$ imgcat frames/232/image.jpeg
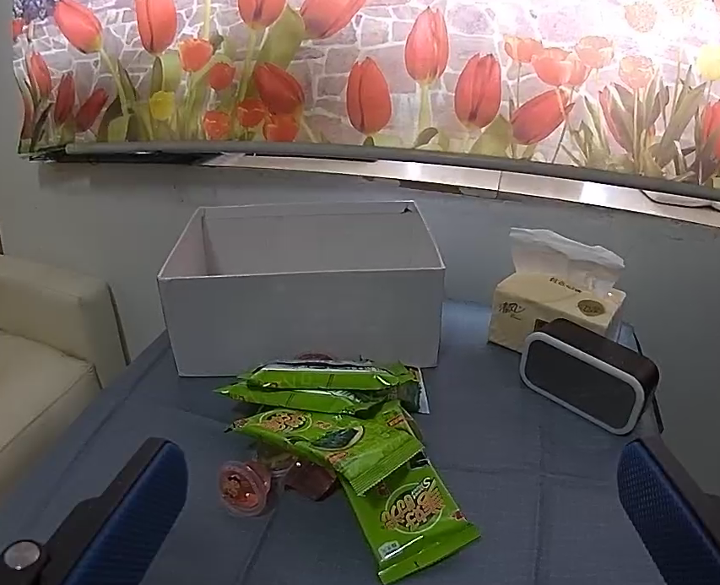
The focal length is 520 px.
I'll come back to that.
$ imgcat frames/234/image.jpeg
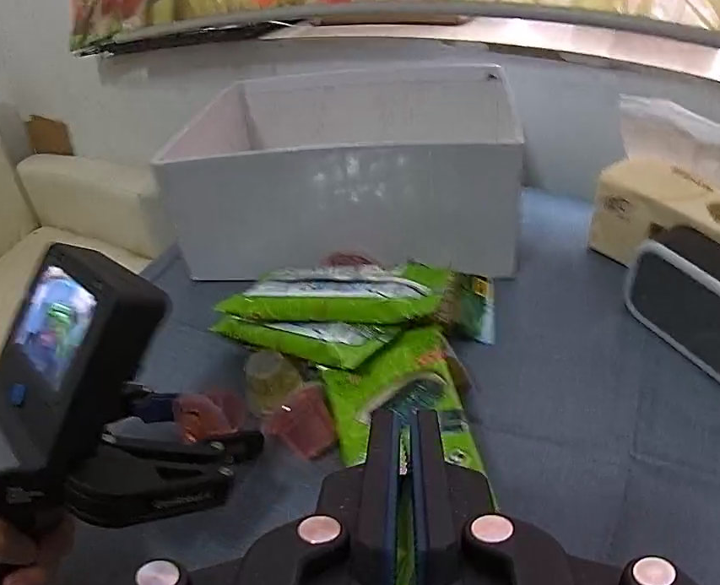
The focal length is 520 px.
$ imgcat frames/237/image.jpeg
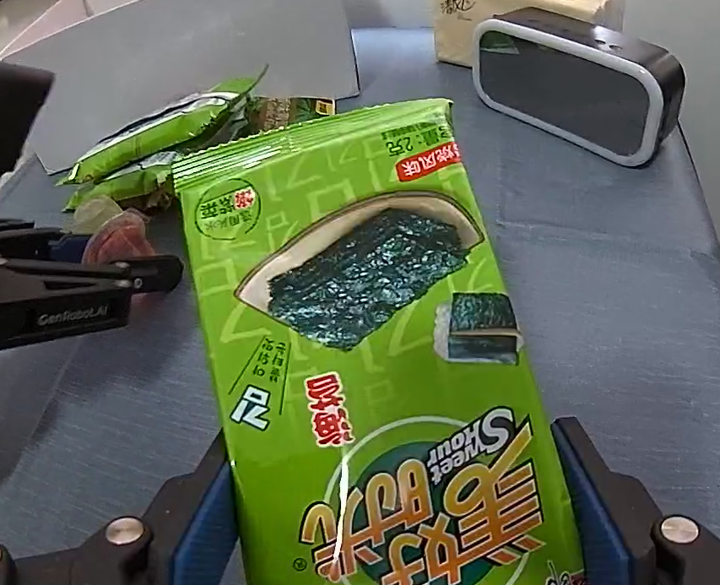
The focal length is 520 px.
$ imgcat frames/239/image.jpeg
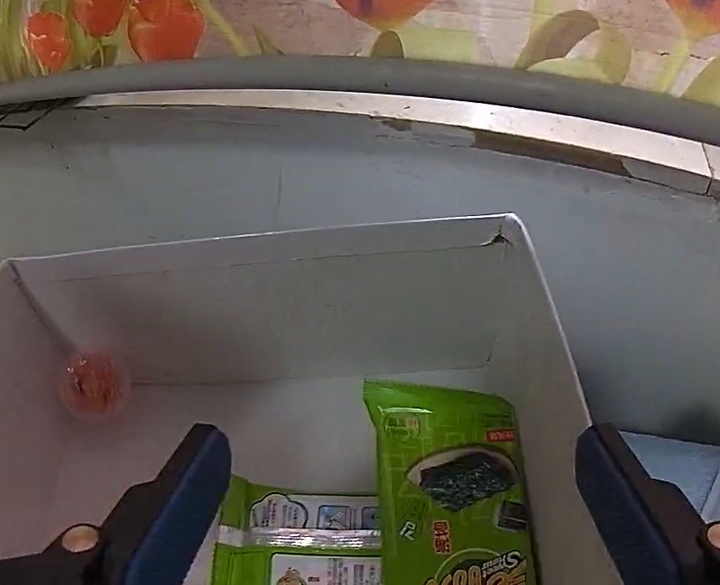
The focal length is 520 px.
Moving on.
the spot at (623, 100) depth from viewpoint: 19 centimeters
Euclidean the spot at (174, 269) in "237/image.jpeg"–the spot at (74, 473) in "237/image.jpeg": 12 centimeters
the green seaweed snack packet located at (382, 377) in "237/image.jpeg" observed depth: 11 centimeters
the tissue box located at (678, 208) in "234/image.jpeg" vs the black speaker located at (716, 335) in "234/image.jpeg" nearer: the black speaker
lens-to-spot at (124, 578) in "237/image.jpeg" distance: 6 centimeters
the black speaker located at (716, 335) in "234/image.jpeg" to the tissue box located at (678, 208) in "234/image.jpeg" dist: 10 centimeters
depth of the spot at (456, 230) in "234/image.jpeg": 39 centimeters
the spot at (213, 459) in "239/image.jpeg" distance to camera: 10 centimeters
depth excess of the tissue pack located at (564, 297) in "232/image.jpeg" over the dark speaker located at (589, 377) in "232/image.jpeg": 7 centimeters
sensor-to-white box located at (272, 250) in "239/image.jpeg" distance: 25 centimeters
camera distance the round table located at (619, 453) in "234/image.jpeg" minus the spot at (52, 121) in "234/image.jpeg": -83 centimeters
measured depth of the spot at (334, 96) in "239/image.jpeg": 31 centimeters
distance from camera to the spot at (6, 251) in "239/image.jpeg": 62 centimeters
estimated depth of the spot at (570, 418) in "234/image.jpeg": 30 centimeters
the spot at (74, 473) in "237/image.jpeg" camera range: 21 centimeters
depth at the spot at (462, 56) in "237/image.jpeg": 38 centimeters
